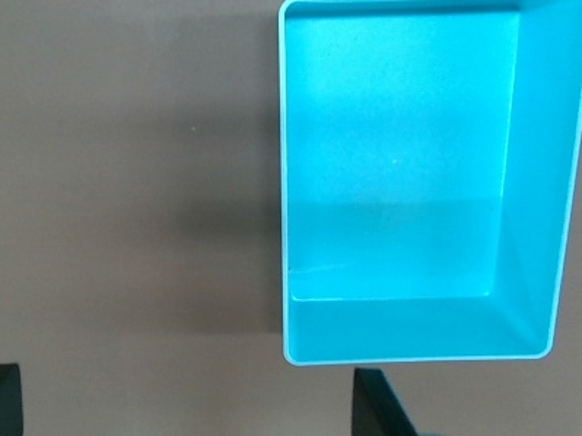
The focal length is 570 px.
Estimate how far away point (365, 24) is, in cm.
52.6
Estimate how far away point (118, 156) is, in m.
0.56
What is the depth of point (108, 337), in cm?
62.1
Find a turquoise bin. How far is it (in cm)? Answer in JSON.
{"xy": [432, 105], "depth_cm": 54.5}
